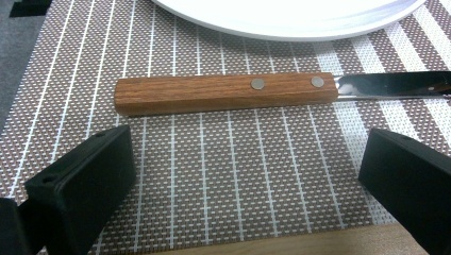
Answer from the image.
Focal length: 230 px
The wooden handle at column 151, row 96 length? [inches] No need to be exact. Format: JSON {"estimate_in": 4}
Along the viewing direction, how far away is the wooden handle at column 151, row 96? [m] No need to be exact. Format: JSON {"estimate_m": 0.10}
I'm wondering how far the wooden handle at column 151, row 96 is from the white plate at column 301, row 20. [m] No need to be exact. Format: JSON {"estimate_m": 0.09}
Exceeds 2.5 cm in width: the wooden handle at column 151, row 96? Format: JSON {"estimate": false}
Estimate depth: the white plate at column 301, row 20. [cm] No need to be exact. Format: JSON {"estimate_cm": 13}
